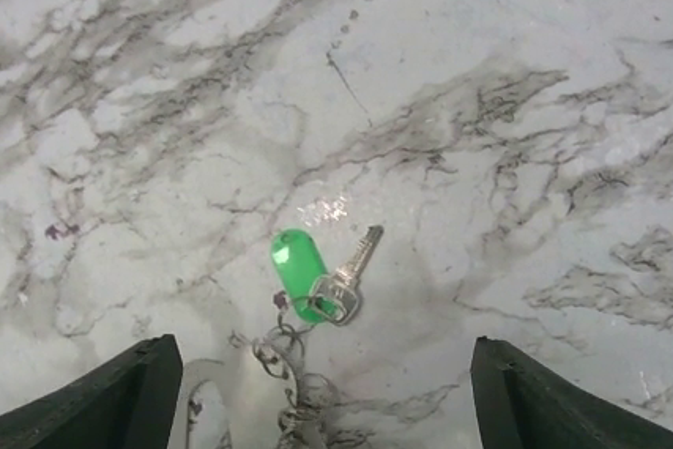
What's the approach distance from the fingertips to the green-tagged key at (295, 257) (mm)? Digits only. 126
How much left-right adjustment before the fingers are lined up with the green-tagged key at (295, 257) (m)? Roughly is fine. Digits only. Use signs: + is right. -0.02
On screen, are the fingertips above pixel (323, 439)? yes
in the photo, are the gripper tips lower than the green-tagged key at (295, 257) yes
